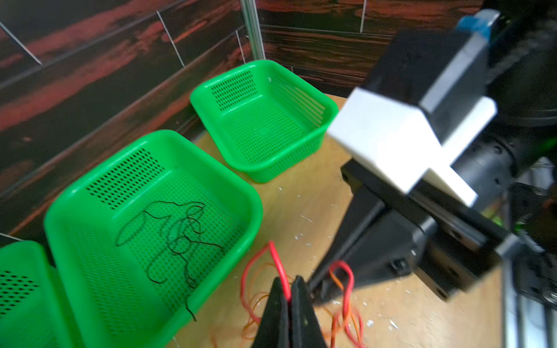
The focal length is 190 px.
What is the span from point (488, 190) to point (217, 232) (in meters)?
0.390

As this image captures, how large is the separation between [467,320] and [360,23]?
60.0 centimetres

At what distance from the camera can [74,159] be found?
1.251 ft

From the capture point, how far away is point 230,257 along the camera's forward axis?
26.7cm

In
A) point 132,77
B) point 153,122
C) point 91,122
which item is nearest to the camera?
point 91,122

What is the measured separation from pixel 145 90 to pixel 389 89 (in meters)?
0.547

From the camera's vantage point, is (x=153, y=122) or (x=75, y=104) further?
(x=153, y=122)

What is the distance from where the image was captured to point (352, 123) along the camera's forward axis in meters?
0.075

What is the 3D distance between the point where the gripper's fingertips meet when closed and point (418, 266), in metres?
0.106

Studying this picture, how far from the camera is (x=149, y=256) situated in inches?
14.94

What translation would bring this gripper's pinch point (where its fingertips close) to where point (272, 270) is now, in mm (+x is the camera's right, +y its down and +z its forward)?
(-26, 103, 250)

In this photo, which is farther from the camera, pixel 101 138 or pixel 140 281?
pixel 101 138

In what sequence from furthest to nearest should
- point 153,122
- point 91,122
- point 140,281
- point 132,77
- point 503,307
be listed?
point 153,122 → point 132,77 → point 91,122 → point 140,281 → point 503,307

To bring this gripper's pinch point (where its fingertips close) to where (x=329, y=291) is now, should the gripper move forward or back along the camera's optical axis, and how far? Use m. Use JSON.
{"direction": "forward", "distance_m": 0.034}

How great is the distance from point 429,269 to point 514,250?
51mm

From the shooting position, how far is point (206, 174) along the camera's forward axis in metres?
0.411

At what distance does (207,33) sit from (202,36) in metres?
0.022

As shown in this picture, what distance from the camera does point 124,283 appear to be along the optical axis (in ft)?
1.087

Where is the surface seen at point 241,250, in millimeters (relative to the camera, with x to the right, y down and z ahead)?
(-65, 97, 273)

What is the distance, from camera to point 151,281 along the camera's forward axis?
0.352 meters

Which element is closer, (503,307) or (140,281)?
(503,307)

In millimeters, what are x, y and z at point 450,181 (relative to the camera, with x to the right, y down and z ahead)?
(73, 2, 88)

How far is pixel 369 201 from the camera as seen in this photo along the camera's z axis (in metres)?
0.131

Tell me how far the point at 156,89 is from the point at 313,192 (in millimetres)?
435

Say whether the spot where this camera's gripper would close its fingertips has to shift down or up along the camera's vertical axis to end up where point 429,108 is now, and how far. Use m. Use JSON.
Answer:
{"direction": "up", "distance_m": 0.070}

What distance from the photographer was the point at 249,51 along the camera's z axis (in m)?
0.689

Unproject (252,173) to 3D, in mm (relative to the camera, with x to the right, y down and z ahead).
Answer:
(-69, -6, 393)
